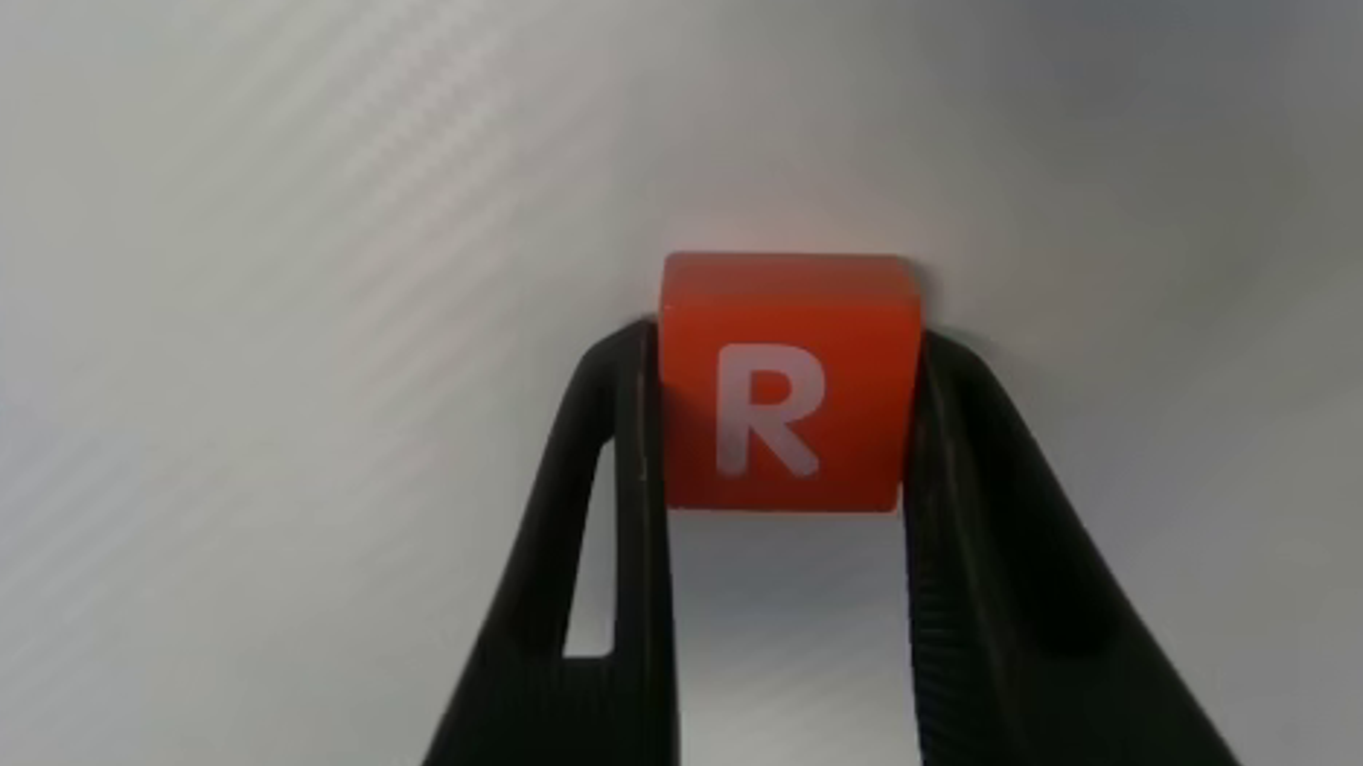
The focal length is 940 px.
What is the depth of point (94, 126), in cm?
10.9
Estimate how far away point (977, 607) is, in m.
0.080
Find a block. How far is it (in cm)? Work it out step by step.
Pixel: (790, 327)
Endpoints: (790, 254), (790, 511)
Apparent size = 511 - 254 = 257 px
True size: about 3.1 cm
Distance = focal length * true size / apparent size = 940 * 3.1 / 257 = 11.3 cm
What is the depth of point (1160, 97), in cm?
10.5
